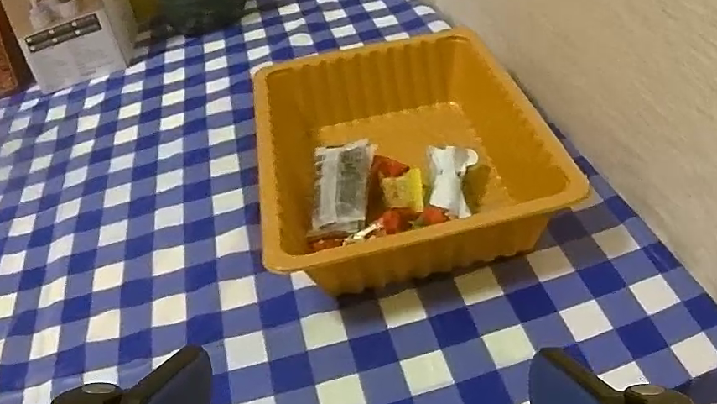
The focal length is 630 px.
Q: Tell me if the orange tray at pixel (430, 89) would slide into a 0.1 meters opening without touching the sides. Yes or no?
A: no
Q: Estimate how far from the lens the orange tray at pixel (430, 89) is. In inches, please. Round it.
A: approx. 24 inches
